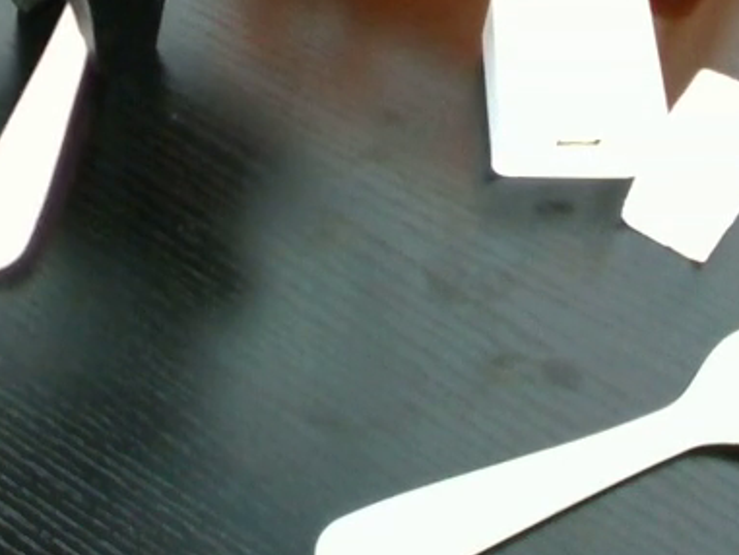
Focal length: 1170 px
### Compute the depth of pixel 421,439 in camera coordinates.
approximately 0.314 meters

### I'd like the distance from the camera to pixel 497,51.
approximately 0.363 meters

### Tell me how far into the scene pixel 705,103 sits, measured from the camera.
approximately 0.338 meters

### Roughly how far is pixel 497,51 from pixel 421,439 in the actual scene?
approximately 0.123 meters

